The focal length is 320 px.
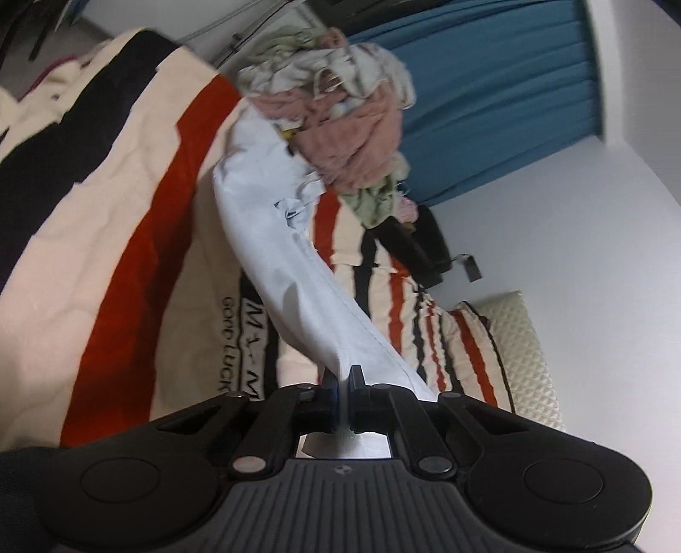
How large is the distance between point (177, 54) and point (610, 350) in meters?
2.235

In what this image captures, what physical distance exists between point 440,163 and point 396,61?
0.985 metres

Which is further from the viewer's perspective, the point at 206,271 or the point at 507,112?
the point at 507,112

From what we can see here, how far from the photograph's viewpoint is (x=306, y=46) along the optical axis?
3.474ft

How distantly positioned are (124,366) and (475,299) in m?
1.998

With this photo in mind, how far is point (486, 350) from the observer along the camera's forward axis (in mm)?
1552

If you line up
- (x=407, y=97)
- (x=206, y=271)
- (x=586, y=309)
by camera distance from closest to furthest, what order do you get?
(x=206, y=271), (x=407, y=97), (x=586, y=309)

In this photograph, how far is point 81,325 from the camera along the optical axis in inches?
8.31

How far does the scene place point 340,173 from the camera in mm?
1371

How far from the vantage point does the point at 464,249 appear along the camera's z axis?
2122 millimetres

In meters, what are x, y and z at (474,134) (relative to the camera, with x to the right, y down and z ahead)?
(0.881, -1.109, 1.843)

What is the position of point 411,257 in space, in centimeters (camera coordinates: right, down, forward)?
(36.8, -22.0, 175.4)

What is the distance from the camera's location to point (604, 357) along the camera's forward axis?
1369 millimetres

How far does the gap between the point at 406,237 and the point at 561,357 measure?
1.156 meters

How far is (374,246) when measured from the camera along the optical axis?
98.3cm

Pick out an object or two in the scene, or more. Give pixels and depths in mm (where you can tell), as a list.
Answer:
- striped bedspread (141, 221): 302 mm
- pale blue garment (273, 238)

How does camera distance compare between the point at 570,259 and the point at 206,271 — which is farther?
the point at 570,259

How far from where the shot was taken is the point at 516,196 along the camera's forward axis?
6.695 ft
